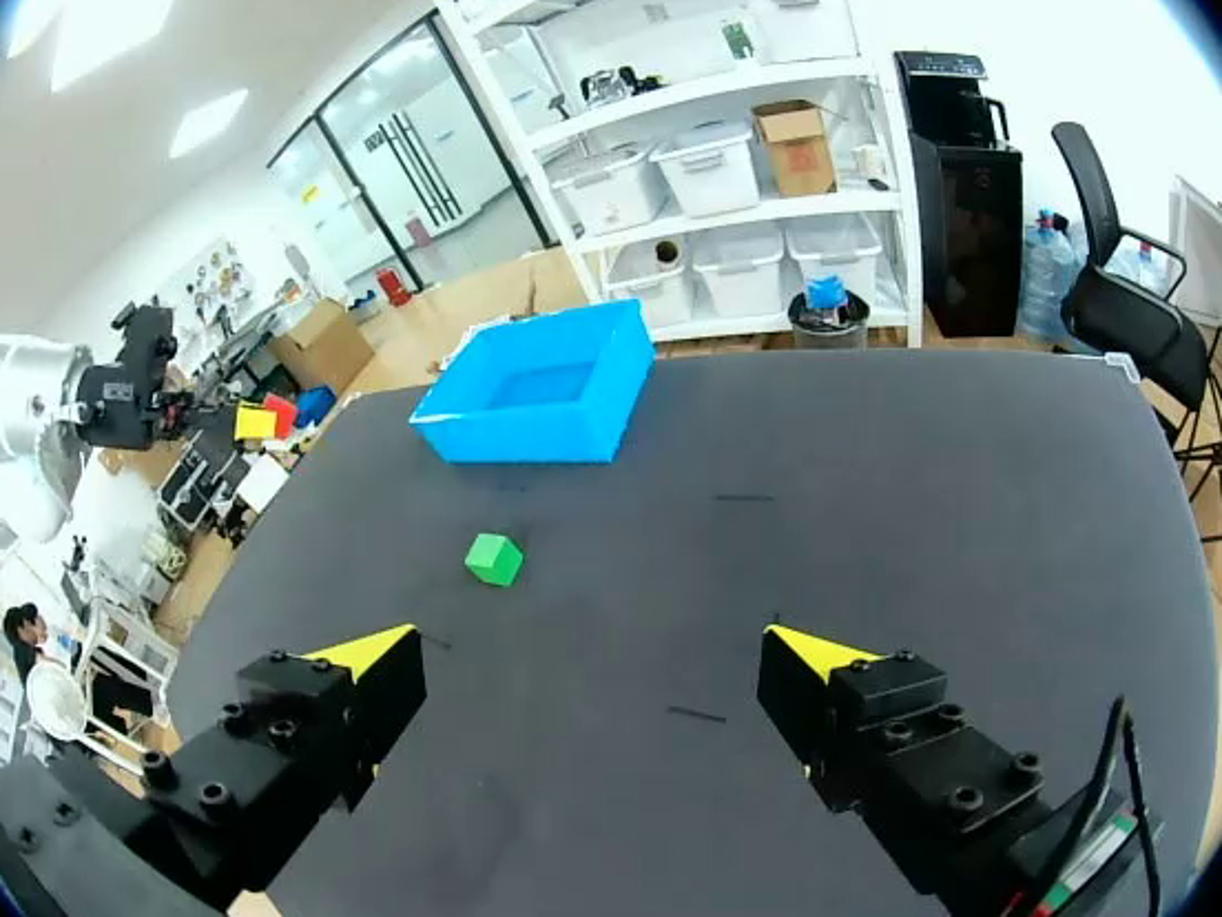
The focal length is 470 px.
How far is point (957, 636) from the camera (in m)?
0.206
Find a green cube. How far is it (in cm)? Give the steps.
Position in the image: (494, 559)
Opposite edges: (469, 546), (519, 571)
Apparent size = √((519 - 469)² + (571 - 546)²) = 56 px
Actual size ≈ 4.5 cm
Distance = focal length × actual size / apparent size = 470 × 4.5 / 56 = 37.8 cm
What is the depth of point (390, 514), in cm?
49.4
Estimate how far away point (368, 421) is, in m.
0.700
